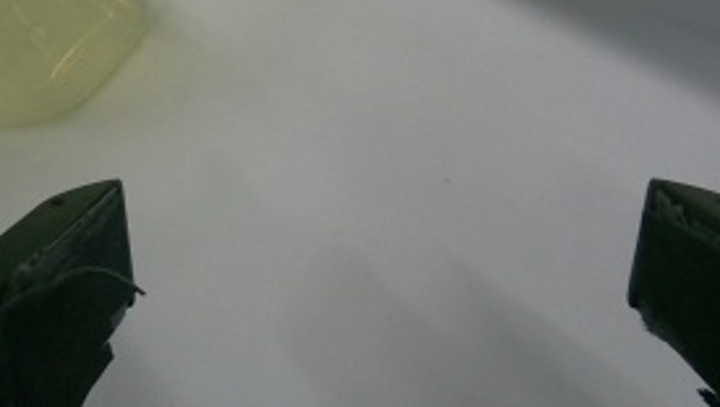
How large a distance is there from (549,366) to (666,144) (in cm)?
7.0

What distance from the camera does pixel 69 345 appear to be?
2.78 inches

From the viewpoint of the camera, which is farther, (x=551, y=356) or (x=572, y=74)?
(x=572, y=74)

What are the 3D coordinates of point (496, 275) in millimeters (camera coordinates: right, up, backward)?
(33, -17, -139)

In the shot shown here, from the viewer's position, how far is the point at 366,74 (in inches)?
6.56

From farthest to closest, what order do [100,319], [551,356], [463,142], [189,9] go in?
[189,9] > [463,142] > [551,356] > [100,319]

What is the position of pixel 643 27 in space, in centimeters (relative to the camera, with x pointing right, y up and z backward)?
(8.5, 5.3, -17.2)

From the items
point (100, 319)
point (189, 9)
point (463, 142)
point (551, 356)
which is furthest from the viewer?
point (189, 9)

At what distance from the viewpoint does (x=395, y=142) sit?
0.513ft

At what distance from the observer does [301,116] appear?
0.527 feet

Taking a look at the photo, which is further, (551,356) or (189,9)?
(189,9)

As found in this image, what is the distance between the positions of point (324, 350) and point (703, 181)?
4.14 inches

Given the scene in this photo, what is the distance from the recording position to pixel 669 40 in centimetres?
17.0

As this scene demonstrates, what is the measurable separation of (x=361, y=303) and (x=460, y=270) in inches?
1.00

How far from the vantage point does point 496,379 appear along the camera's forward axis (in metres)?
0.129

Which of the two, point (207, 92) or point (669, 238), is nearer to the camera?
point (669, 238)

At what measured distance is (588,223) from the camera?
0.475 feet

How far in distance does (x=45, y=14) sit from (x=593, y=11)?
0.585ft

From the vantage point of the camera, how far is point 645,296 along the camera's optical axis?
9.2cm

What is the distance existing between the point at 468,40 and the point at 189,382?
0.123m

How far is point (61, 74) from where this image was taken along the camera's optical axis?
0.170 m

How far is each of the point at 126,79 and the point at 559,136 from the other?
0.128 m

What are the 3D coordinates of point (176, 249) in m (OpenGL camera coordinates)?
(-0.047, -0.012, -0.144)
